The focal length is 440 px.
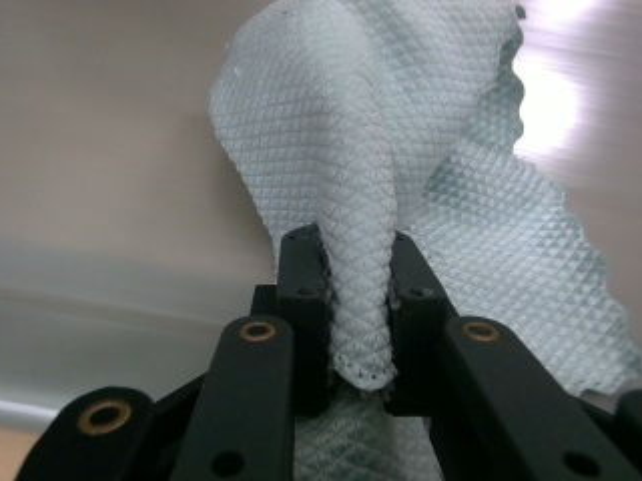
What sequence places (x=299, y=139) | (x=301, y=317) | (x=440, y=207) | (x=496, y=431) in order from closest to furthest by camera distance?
1. (x=496, y=431)
2. (x=301, y=317)
3. (x=299, y=139)
4. (x=440, y=207)

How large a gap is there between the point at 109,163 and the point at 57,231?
0.036 meters

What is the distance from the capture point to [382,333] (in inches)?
3.08

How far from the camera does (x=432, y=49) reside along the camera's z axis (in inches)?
4.44

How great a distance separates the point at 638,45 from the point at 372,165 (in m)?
0.224

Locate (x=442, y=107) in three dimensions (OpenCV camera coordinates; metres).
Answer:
(0.032, -0.035, 0.116)

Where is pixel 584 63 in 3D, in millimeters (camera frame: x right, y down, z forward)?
(134, -90, 223)

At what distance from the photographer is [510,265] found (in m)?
0.166

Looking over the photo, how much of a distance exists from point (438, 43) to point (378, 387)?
8.8 cm

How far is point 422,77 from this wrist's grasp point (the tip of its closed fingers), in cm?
5.3

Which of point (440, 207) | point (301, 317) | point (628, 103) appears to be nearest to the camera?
point (301, 317)

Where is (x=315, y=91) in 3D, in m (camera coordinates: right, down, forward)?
(-0.001, -0.034, 0.098)

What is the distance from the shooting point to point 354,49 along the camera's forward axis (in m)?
0.104

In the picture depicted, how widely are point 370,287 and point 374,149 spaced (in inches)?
1.18

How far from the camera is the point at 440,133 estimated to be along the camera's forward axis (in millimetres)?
119

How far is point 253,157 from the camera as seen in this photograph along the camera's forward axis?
0.119m

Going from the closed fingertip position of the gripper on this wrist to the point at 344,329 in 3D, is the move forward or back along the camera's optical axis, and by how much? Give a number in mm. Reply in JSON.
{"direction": "back", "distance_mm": 33}

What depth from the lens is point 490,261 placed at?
166 mm

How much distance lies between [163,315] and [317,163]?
3.99 inches

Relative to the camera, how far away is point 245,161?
123mm

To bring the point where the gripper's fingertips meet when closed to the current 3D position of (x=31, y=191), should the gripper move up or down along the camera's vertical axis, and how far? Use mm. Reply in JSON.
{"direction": "up", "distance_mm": 27}

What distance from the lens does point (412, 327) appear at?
0.075m

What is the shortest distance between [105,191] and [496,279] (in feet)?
0.527

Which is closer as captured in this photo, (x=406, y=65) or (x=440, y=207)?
(x=406, y=65)

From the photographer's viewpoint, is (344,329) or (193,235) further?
(193,235)

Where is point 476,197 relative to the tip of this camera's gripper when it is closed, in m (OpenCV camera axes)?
(0.056, -0.024, 0.063)

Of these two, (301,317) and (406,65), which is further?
(406,65)
